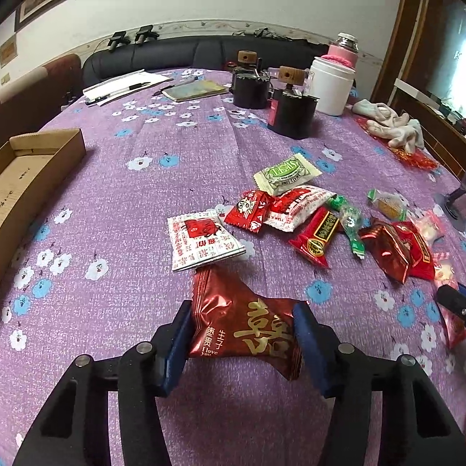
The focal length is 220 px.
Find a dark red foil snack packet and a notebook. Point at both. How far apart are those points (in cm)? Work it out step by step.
Dark red foil snack packet: at (248, 214), depth ≈ 15.8 cm
Notebook: at (202, 88), depth ≈ 33.4 cm
Gap in the image plane ≈ 29.0 cm
Depth gap = 33.4 - 15.8 = 17.6 cm
Straight-line distance = sqrt(gap in the image plane^2 + depth gap^2) = sqrt(29.0^2 + 17.6^2) = 33.9 cm
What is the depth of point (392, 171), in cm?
23.5
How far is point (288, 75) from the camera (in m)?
0.203
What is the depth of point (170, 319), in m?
0.121
